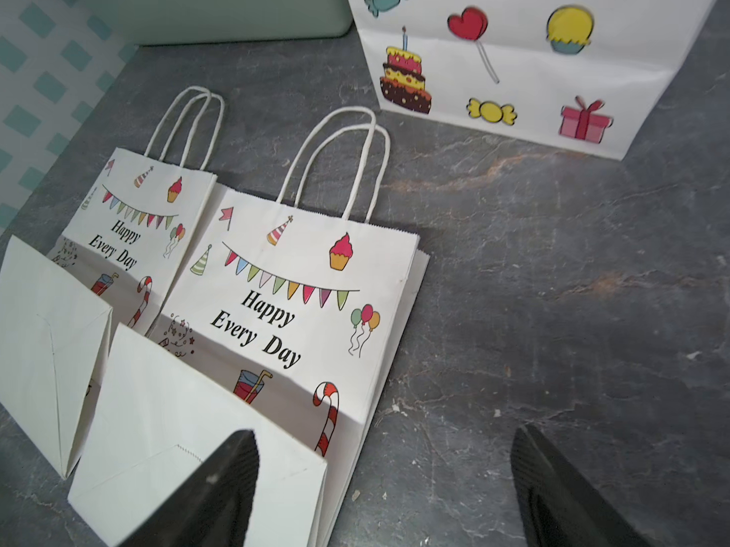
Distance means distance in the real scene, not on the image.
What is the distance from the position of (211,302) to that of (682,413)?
1.090 ft

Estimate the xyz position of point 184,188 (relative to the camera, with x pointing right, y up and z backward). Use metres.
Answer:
(-0.186, 0.083, -0.358)

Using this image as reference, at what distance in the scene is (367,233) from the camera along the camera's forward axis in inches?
10.25

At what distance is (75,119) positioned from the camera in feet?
1.80

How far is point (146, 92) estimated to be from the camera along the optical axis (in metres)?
0.49

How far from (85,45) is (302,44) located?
37.8 centimetres

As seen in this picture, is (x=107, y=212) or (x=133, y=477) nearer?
(x=133, y=477)

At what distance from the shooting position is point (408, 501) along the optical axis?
0.681ft

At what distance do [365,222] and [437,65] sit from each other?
128 mm

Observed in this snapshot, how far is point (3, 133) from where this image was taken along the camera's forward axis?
1.603 ft

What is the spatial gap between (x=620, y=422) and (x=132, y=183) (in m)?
0.50

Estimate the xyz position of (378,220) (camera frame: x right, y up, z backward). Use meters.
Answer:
(0.012, 0.043, -0.288)

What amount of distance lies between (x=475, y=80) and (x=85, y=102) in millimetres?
616

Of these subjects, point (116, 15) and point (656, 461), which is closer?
point (656, 461)

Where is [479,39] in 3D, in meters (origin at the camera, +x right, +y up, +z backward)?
(0.078, 0.148, -0.220)

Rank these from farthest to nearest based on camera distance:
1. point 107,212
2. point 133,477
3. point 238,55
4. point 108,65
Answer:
point 108,65 → point 238,55 → point 107,212 → point 133,477

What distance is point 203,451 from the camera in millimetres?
238

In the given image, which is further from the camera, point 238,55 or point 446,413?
point 238,55

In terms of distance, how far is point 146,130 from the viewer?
1.477ft

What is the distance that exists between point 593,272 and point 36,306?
489mm

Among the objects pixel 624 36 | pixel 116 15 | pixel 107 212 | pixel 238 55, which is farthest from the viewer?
pixel 116 15

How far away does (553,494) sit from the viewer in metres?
0.07

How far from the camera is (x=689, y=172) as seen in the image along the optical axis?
21.9cm
